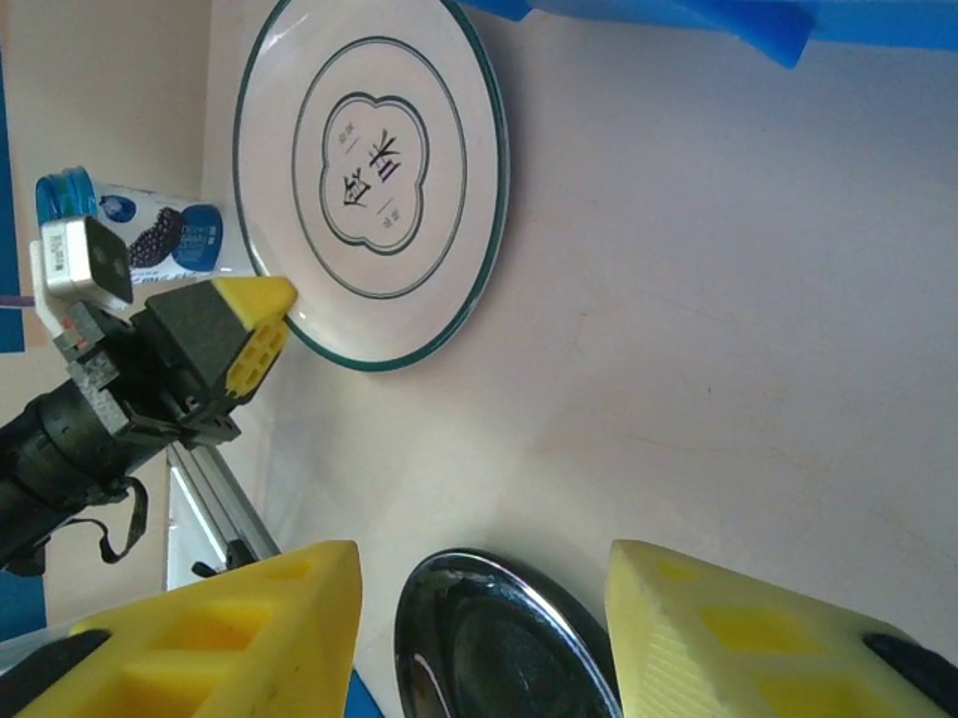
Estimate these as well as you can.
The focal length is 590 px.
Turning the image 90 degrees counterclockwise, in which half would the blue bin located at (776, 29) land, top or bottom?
top
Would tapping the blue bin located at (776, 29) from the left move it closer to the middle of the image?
no
